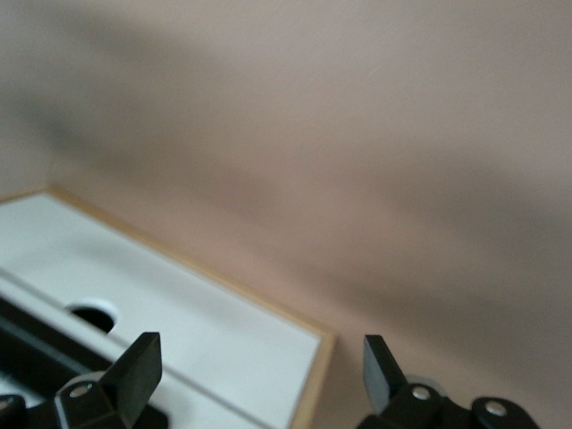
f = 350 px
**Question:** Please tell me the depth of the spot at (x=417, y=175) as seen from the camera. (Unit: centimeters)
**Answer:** 24.8 cm

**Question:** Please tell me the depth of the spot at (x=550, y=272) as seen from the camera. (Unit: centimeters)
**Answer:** 24.2 cm

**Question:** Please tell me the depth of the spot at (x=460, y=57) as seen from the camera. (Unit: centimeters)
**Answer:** 21.7 cm

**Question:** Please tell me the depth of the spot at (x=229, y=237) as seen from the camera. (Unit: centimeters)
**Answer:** 31.5 cm

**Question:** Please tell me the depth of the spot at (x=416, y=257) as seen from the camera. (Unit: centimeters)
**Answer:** 26.8 cm

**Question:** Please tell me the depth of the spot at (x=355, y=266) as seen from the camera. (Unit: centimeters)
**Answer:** 28.6 cm

